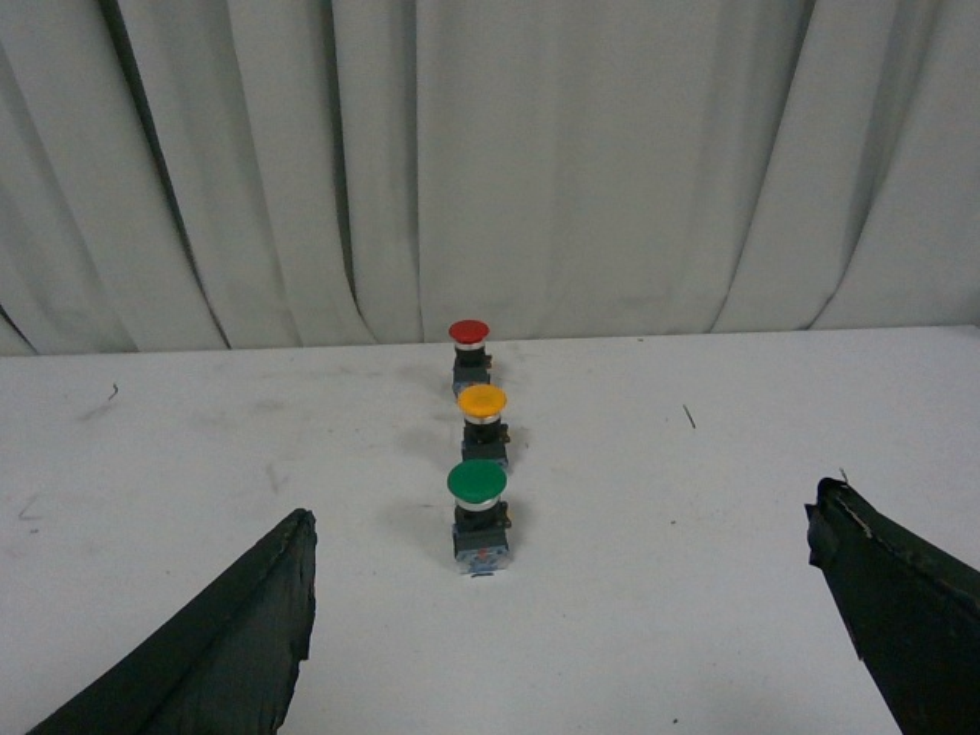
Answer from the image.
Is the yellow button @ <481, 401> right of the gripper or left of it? left
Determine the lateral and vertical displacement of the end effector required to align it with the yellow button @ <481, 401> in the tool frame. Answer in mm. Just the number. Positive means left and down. (16, 186)
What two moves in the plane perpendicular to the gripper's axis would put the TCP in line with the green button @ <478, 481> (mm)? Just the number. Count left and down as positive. (17, 188)
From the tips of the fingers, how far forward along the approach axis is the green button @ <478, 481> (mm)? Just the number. 232
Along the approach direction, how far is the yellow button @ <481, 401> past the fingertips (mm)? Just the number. 324
